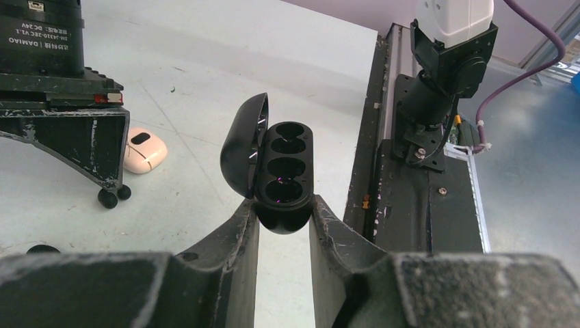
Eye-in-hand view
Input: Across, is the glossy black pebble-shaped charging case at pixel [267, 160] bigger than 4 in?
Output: No.
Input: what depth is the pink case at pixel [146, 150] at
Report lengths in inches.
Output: 11.4 in.
